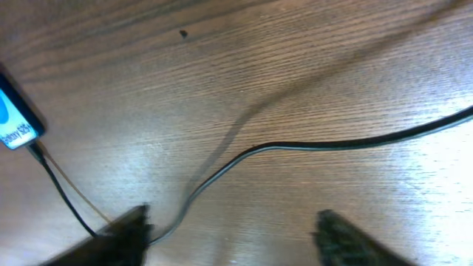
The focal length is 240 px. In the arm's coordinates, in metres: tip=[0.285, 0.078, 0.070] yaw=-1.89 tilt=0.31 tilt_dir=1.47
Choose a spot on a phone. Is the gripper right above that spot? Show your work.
Phone: at (22, 128)
Going straight down, the gripper lands at: (270, 130)
Error right in the image ≈ -0.249 m
Error up in the image ≈ -0.036 m
Image right, in the arm's axes = (cos(yaw), sin(yaw)) = (cos(-1.89), sin(-1.89)) = (-0.314, -0.949)
Image up, in the arm's axes = (-sin(yaw), cos(yaw)) = (0.949, -0.314)
Move = error right × image right + error up × image up = -0.249 × (-0.314, -0.949) + (-0.036) × (0.949, -0.314) = (0.044, 0.248) m
New position = tip + move = (0.285, 0.078) + (0.044, 0.248) = (0.329, 0.326) m
Distance to move = √(0.044² + 0.248²) = 0.252 m
Lined up (within 0.02 m)? 0.252 ≥ 0.02, so no
